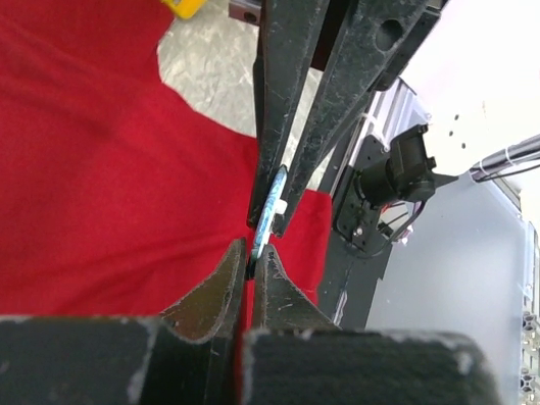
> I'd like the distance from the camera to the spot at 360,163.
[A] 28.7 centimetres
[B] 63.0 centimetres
B
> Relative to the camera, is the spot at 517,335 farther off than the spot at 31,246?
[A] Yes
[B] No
A
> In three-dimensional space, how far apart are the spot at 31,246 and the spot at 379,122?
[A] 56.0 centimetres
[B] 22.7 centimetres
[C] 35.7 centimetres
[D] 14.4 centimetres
A
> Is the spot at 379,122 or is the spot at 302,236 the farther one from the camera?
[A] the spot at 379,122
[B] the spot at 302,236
A
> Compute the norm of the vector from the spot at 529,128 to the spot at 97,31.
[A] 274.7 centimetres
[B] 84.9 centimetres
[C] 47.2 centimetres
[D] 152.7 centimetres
C
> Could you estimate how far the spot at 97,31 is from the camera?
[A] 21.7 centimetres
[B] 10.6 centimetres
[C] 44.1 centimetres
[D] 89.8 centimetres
C
